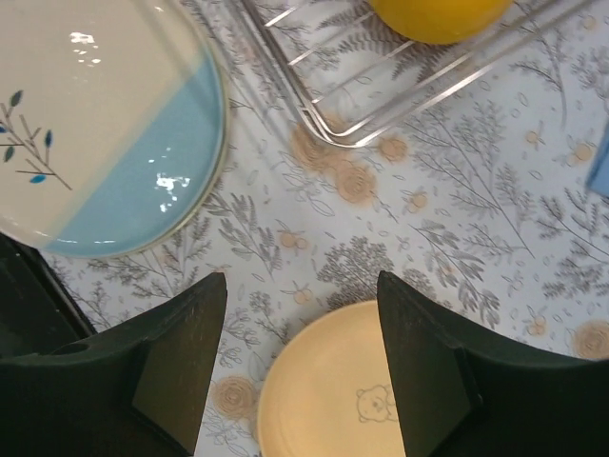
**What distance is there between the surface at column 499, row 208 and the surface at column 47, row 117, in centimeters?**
Approximately 34.4 cm.

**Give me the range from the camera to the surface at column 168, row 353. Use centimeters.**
Estimated at 8.8 cm.

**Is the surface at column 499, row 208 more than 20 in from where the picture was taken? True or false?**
false

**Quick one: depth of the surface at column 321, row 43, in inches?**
About 10.8 in from the camera.

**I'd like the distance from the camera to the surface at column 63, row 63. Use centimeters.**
About 26.2 cm.

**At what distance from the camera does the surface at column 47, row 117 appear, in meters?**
Around 0.266 m.

